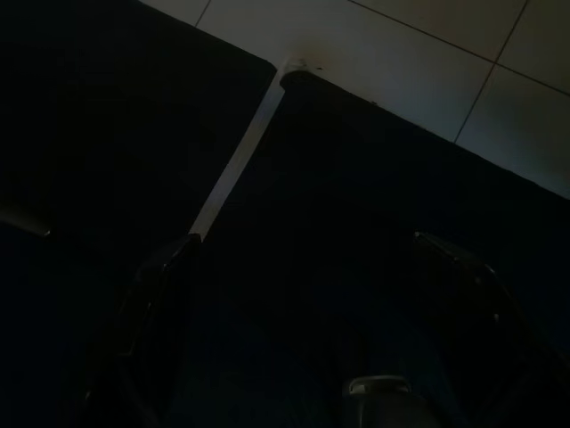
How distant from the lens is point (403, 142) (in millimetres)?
663

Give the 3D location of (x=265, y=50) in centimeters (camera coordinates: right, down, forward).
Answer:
(-4.1, -31.9, 70.1)

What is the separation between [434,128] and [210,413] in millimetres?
652

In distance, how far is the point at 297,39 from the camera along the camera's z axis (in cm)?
70.0

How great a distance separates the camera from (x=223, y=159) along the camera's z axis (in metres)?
0.682

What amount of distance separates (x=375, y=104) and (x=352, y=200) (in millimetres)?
188

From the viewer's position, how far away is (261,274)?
0.649 metres

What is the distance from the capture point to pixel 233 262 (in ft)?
2.152

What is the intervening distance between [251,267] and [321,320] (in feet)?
0.514

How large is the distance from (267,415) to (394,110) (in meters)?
0.597

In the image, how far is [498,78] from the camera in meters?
0.670

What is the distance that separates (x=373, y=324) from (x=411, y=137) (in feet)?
1.133

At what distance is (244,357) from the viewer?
631mm

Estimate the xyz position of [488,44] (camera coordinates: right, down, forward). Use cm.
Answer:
(38.7, -32.3, 67.9)

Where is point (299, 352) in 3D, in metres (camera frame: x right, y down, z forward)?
(0.023, 0.246, 0.628)

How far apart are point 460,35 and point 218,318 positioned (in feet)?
2.312

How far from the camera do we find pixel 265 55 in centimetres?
70.0

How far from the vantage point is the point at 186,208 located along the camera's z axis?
675mm
